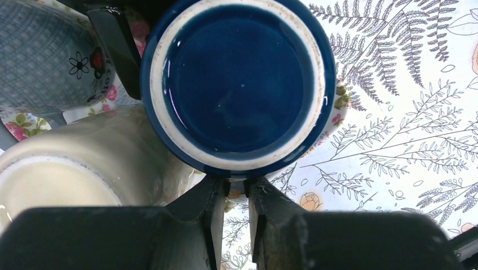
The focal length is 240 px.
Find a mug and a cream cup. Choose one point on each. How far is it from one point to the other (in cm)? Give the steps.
Mug: pixel (237, 84), depth ≈ 10.1 cm
Cream cup: pixel (73, 169), depth ≈ 10.7 cm
Difference across the image ≈ 8.1 cm
Depth difference = 10.7 - 10.1 = 0.6 cm
Straight-line distance = √(difference across the image² + depth difference²) = √(8.1² + 0.6²) = 8.1 cm
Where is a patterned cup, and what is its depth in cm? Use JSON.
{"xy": [45, 56], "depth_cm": 12.5}
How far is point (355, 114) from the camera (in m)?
0.184
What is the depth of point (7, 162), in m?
0.109
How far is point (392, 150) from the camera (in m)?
0.190
